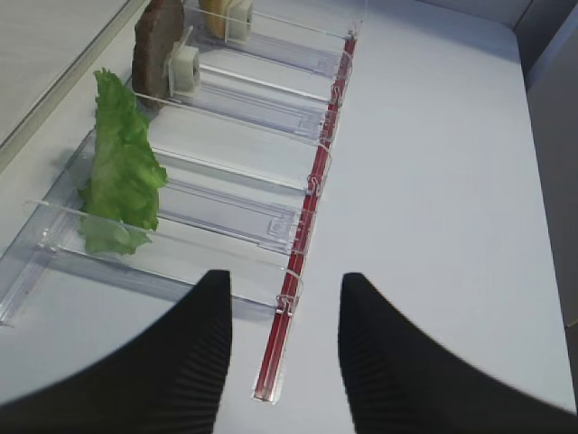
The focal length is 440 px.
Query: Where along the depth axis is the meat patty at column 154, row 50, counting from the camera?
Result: ~32.7 cm
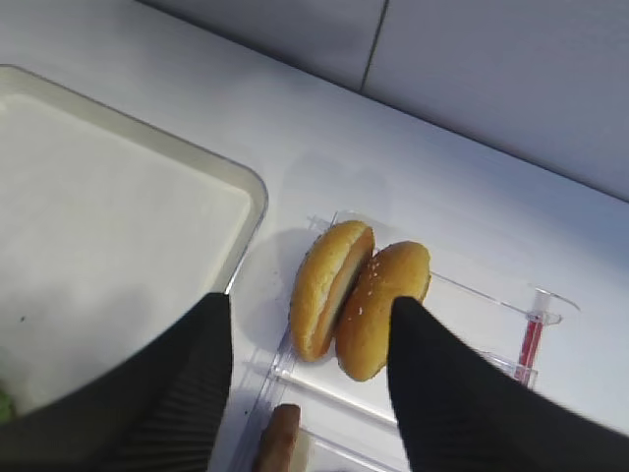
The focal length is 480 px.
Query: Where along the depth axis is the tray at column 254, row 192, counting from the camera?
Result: ~38.4 cm
